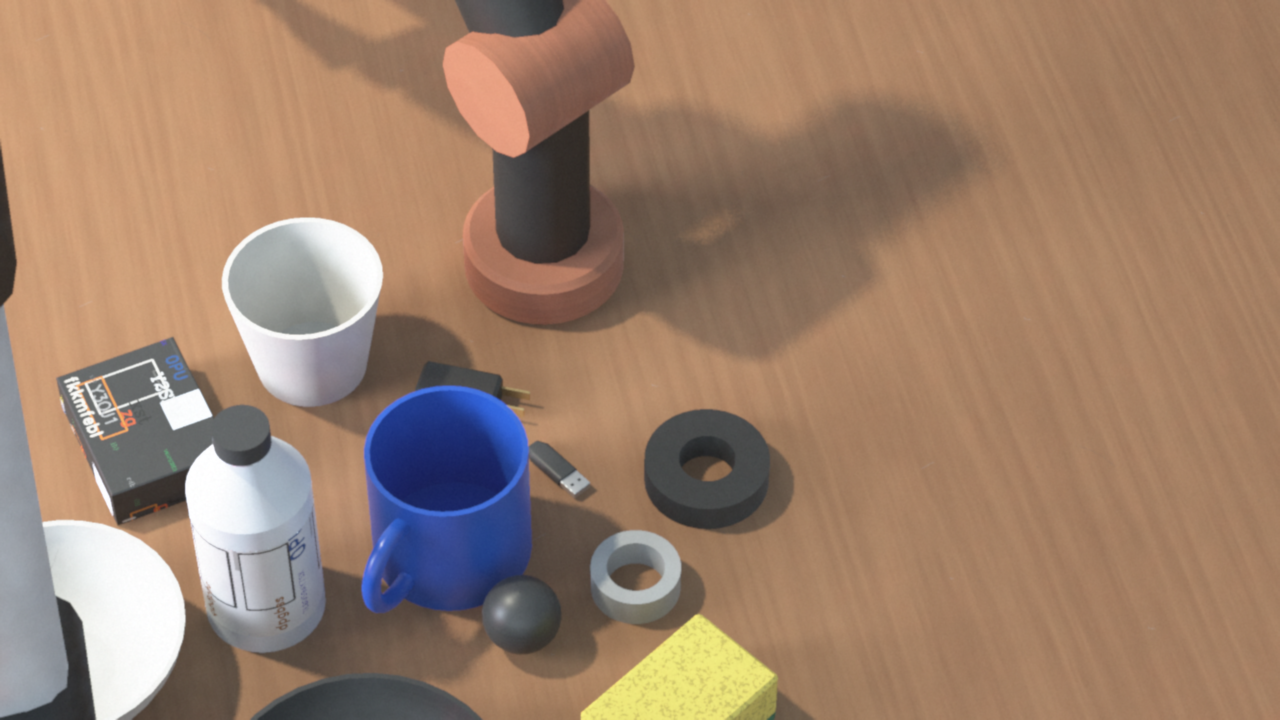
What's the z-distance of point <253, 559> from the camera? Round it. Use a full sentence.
From where the picture was taken, point <253, 559> is about 6ft away.

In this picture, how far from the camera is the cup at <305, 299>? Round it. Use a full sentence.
From the look of it, the cup at <305, 299> is 6ft from the camera.

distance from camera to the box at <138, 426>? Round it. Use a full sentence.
The box at <138, 426> lies at roughly 6ft from the camera.

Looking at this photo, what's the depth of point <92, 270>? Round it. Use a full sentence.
Looking through the camera, point <92, 270> is about 6ft away.

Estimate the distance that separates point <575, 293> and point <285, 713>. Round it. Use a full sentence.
The straight-line distance between point <575, 293> and point <285, 713> is 1ft.

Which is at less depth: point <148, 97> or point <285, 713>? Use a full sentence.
Of the two, point <148, 97> and point <285, 713>, the one nearest the camera is point <285, 713>.

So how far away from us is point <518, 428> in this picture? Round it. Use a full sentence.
In camera coordinates, point <518, 428> has a depth of 6ft.

